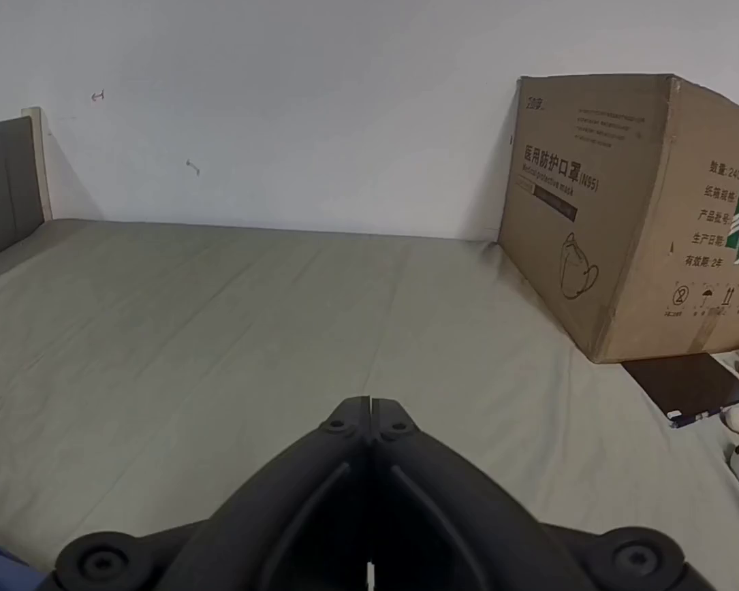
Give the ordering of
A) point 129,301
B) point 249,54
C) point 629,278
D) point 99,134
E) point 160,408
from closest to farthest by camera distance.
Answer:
point 160,408
point 629,278
point 129,301
point 249,54
point 99,134

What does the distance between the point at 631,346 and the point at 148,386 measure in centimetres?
78.8

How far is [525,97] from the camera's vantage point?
2.964ft

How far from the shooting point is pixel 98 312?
0.609 metres

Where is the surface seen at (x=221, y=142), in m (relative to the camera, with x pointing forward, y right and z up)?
(0.979, -0.421, 0.421)

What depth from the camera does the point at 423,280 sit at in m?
0.855

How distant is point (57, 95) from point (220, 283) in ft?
2.994

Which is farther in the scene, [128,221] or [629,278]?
[128,221]

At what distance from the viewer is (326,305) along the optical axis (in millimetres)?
729

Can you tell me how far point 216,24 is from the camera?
0.815 meters

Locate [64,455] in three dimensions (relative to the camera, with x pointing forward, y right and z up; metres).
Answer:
(0.349, -0.359, -0.207)

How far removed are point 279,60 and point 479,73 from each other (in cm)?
54.9

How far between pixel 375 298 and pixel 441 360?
0.695 ft

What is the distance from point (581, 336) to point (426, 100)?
0.713 meters

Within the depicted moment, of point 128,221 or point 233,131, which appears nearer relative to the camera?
point 233,131

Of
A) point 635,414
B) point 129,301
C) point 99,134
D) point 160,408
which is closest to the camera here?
point 160,408

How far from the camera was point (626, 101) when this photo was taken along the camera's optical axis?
0.497 meters

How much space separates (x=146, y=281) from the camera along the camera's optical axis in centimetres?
73.4

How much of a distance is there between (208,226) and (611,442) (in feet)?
3.558

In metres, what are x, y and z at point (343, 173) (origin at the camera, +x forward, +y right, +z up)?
(1.039, -0.072, 0.339)

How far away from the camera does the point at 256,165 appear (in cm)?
101.7

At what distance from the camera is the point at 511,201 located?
1029 mm

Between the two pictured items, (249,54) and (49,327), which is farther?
(249,54)
